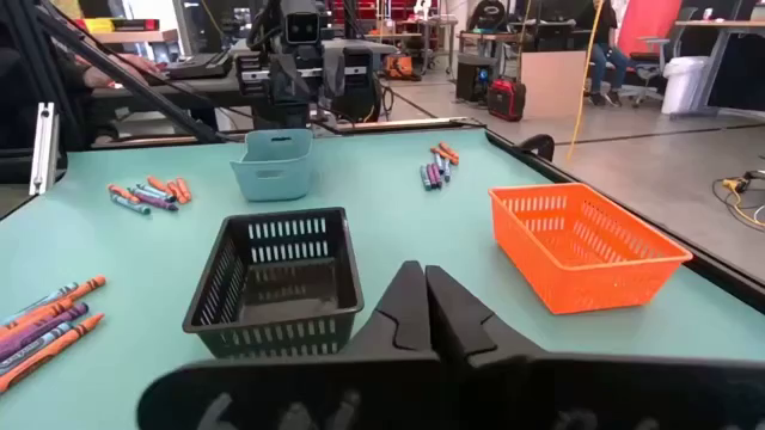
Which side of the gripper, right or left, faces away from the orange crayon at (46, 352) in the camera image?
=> right
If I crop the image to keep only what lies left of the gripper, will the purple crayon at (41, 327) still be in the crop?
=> yes
